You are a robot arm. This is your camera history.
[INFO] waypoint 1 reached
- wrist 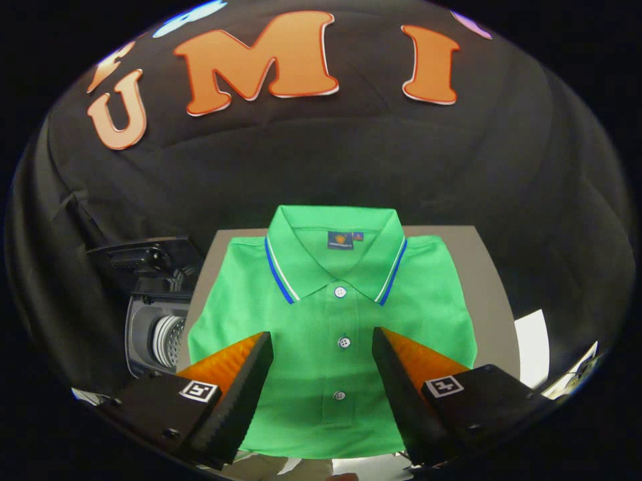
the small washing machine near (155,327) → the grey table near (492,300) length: 73.3 centimetres
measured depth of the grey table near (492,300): 20.7 centimetres
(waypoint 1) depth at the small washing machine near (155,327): 42.6 centimetres
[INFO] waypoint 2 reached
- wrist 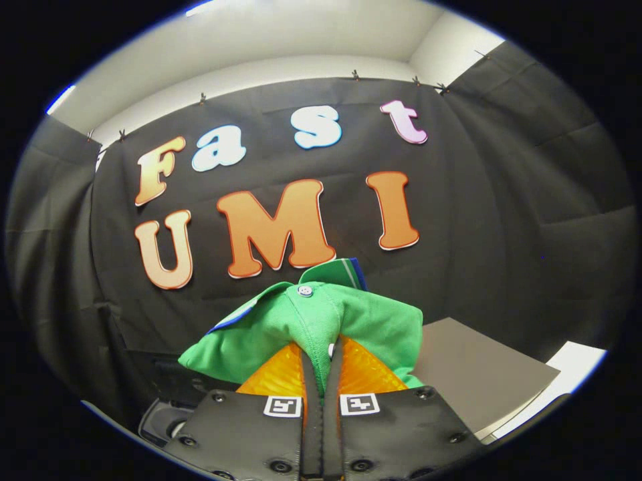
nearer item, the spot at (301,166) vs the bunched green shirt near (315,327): the bunched green shirt near (315,327)
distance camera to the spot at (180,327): 64.3 centimetres
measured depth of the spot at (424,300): 66.0 centimetres
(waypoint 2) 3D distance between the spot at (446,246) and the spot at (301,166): 58.8 centimetres
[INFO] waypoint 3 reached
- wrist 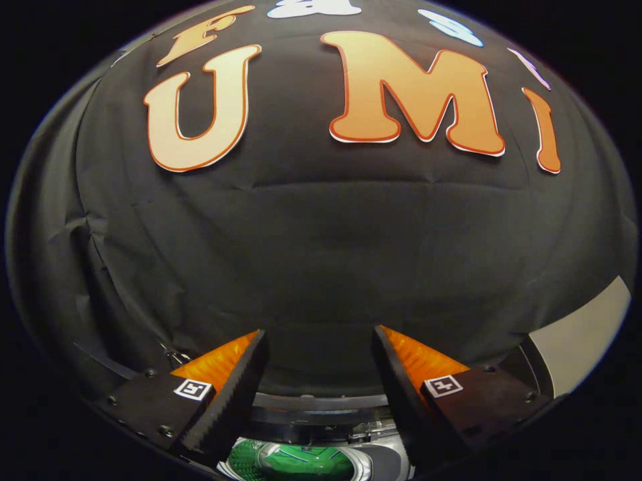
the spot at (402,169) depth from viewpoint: 32.7 centimetres
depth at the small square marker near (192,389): 5.8 centimetres
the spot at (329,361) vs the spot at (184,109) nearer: the spot at (184,109)
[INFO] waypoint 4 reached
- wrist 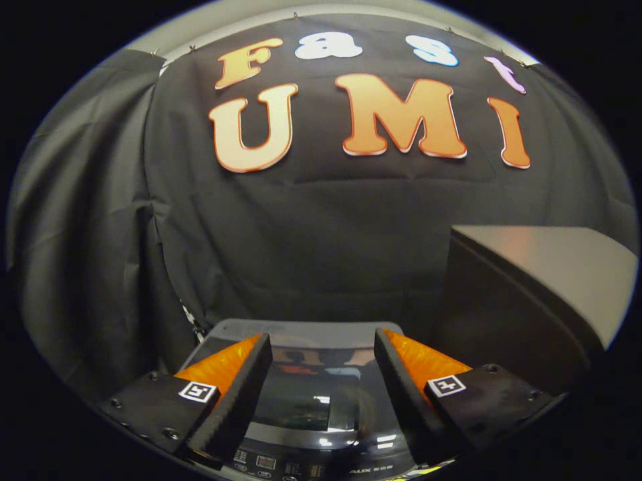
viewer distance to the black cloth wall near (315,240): 61.9 centimetres
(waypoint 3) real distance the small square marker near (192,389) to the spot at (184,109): 50.6 centimetres
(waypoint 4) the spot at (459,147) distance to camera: 46.4 centimetres
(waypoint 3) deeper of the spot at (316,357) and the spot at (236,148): the spot at (316,357)
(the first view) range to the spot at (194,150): 47.2 centimetres
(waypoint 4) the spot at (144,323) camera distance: 56.1 centimetres
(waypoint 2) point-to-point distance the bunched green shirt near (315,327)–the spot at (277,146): 75.6 centimetres
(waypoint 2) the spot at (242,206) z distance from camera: 66.3 centimetres
